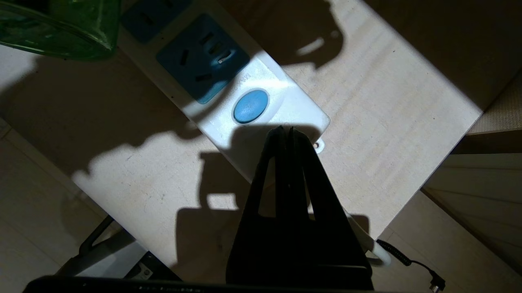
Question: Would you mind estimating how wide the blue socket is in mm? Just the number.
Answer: 37

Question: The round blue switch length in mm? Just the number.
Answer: 22

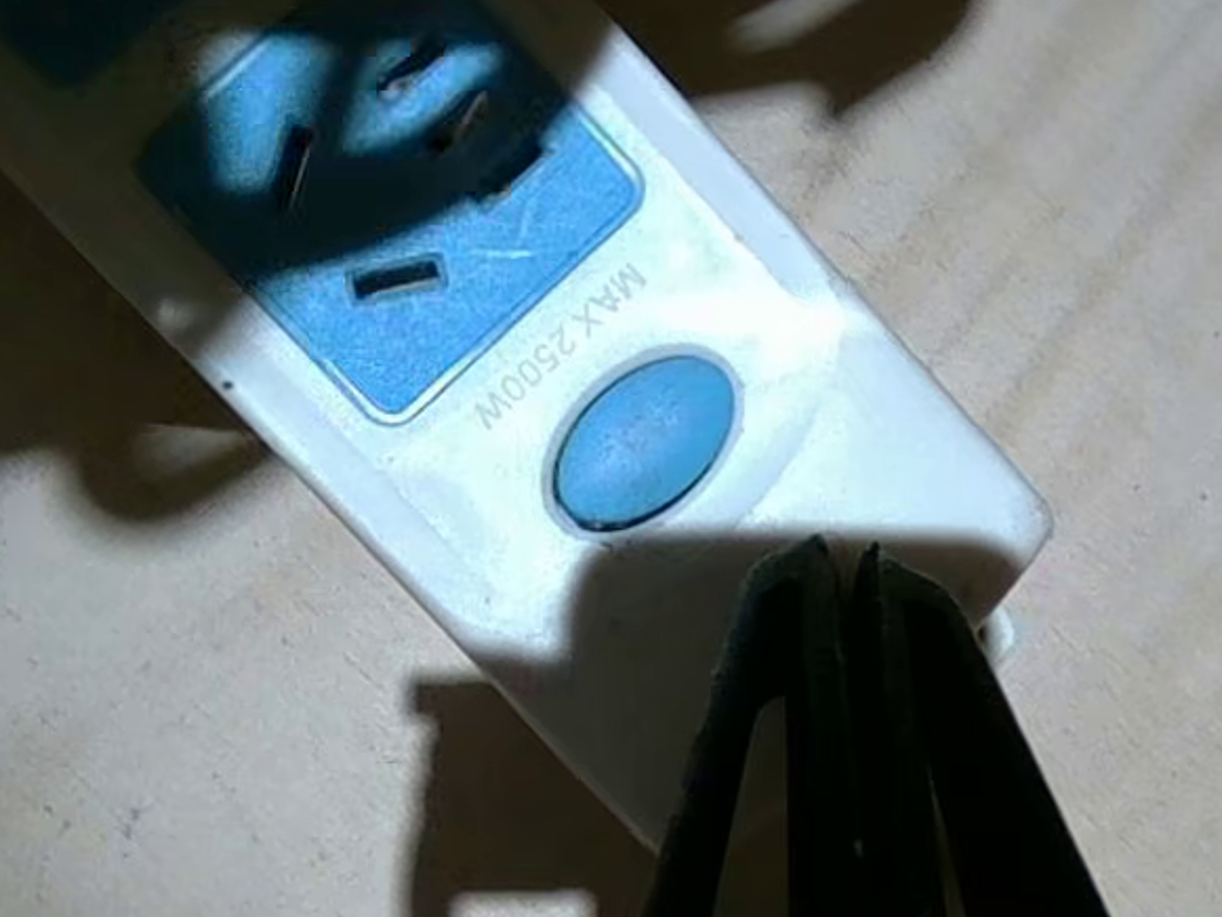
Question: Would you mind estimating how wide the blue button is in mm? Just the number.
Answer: 14

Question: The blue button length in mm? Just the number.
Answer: 22

